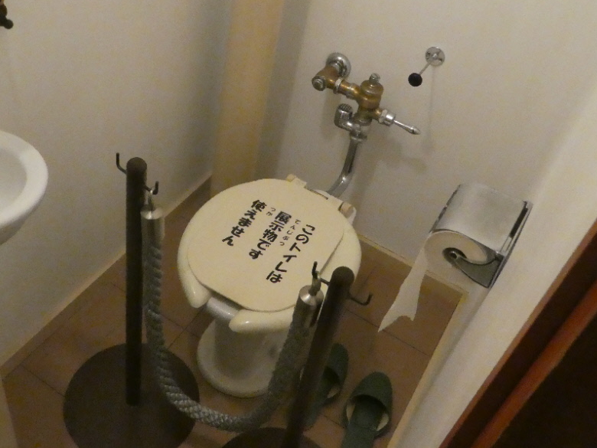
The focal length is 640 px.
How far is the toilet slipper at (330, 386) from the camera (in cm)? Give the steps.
Edges: (337, 343), (307, 429)
True size parallel to the image plane ≈ 21.1 cm
Apparent size = √((337 − 307)² + (429 − 343)²) = 91 px
Depth = focal length × true size ÷ apparent size = 640 × 21.1 ÷ 91 = 148.4 cm
